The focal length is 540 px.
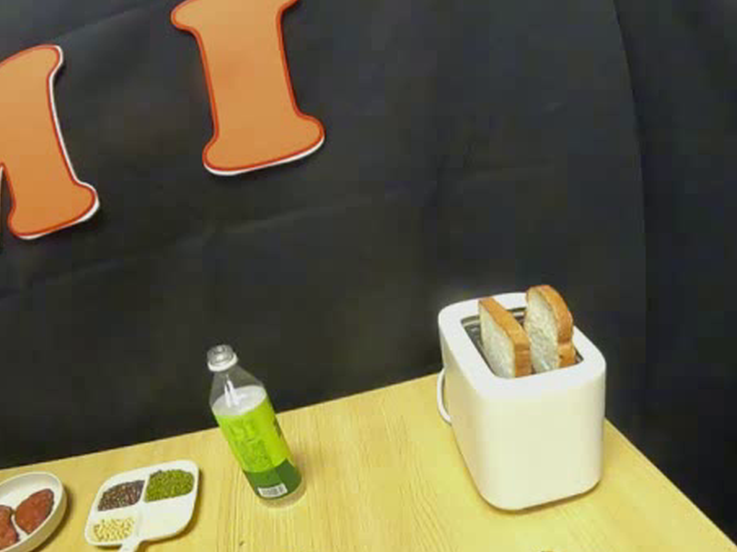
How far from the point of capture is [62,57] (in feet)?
1.849

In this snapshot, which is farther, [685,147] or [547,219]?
[547,219]

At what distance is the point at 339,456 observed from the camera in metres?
0.586

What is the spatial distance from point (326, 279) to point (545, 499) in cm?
44.1

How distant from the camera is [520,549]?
37.6 cm

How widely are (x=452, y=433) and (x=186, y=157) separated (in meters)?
0.520

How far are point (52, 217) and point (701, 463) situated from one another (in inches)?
42.49

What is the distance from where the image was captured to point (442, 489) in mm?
485

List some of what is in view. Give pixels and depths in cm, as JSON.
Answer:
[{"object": "small white divided dish", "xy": [144, 503], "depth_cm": 53.5}]

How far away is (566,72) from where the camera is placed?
67.2 cm

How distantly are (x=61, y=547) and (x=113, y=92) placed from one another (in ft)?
2.171

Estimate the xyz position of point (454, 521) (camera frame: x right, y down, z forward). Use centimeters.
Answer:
(7.8, 26.0, 43.4)

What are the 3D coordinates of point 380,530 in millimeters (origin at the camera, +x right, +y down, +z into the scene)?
(8, 275, 446)

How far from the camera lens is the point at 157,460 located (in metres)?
0.656

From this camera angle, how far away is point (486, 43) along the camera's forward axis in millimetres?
650

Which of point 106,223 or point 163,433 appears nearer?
point 106,223

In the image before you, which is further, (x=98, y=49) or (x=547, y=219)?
(x=547, y=219)

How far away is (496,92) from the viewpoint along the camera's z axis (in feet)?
2.213
